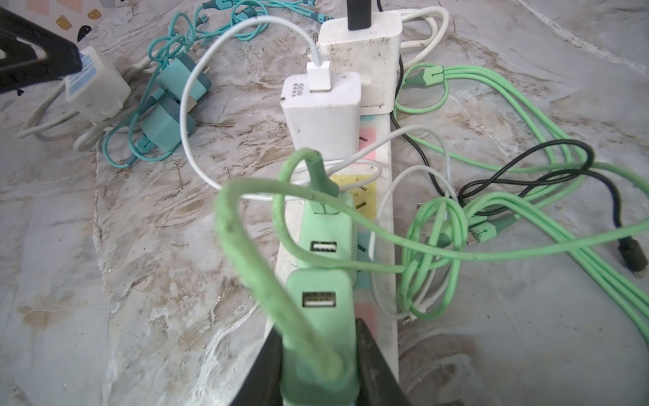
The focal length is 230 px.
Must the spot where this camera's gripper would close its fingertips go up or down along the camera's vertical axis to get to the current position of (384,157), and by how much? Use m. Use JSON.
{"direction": "up", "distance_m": 0.082}

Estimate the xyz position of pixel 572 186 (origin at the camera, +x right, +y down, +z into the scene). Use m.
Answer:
(0.187, -0.010, 0.168)

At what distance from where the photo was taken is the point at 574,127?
0.615 ft

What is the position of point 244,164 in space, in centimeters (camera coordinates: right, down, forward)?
(-7.7, -3.5, 23.3)

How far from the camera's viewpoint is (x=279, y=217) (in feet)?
0.269

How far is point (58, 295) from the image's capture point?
0.208m

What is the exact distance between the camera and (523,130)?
0.194 m

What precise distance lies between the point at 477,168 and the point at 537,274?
81 mm

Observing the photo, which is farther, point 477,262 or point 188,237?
point 188,237

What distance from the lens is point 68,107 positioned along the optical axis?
1.119 ft

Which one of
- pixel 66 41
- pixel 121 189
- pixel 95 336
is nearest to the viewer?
pixel 66 41

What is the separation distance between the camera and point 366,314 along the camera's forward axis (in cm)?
12.0

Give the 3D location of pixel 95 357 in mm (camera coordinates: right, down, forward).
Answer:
(-177, 115, 179)

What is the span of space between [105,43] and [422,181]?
0.577m

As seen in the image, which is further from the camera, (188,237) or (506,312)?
(188,237)

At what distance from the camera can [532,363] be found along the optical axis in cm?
13.2

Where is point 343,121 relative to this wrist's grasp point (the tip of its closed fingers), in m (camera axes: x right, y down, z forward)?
(0.014, -0.098, 0.048)

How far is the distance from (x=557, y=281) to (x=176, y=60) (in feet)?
1.260

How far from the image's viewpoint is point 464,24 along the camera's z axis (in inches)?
10.34

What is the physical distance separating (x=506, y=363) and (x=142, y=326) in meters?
0.258

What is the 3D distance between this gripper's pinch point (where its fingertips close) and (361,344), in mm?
23

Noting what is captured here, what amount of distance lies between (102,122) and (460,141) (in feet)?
1.192

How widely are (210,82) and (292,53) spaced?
0.110 metres

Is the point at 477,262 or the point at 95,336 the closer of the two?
the point at 477,262

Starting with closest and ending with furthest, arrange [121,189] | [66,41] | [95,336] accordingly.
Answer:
[66,41] → [95,336] → [121,189]

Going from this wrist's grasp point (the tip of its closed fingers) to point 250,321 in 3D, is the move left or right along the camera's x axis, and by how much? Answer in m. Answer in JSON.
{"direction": "left", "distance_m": 0.052}

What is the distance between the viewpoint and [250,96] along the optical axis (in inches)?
10.85
